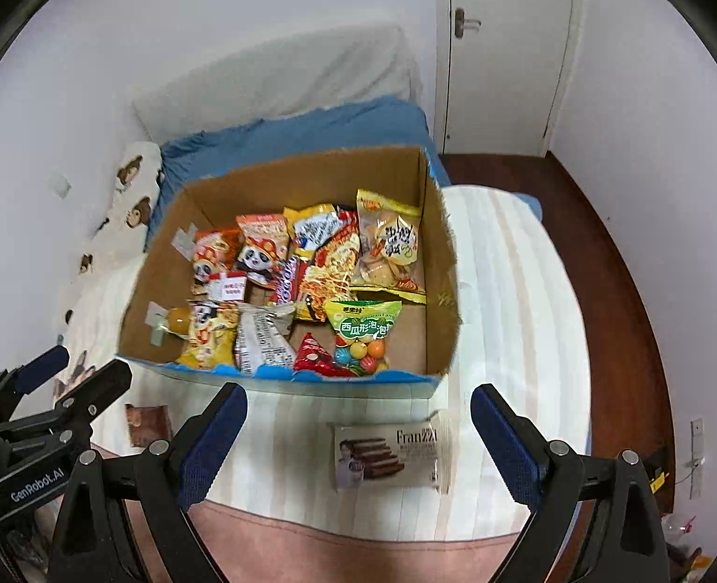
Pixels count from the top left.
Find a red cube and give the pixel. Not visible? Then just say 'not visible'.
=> not visible
